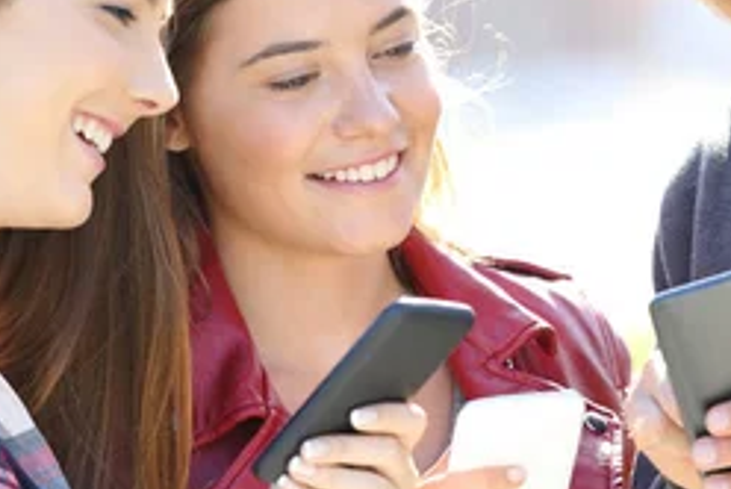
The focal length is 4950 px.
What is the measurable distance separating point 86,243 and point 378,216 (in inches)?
27.8

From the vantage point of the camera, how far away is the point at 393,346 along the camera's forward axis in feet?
19.3

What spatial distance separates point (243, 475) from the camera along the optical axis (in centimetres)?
705

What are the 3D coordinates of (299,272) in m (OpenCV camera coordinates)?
(-0.10, 0.04, 7.69)

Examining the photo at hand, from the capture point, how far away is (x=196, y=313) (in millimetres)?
7418

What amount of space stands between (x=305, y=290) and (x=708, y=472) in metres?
1.91

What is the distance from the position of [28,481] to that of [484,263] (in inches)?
80.9

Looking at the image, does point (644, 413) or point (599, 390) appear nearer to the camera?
point (644, 413)

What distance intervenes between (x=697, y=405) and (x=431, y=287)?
6.92 feet

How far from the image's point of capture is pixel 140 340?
266 inches

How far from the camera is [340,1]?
292 inches

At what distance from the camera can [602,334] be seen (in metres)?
7.98

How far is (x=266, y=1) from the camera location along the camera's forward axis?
7408mm

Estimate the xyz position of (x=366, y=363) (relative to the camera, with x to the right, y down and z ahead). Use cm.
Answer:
(0, 14, 589)

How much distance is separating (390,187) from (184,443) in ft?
2.68

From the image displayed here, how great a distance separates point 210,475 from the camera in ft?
23.3

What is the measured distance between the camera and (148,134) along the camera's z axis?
6.87 meters

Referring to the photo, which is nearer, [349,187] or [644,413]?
[644,413]

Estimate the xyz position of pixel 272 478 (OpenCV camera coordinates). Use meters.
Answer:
(-0.11, 0.29, 6.04)

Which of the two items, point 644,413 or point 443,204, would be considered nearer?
point 644,413

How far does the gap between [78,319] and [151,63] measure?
669 millimetres
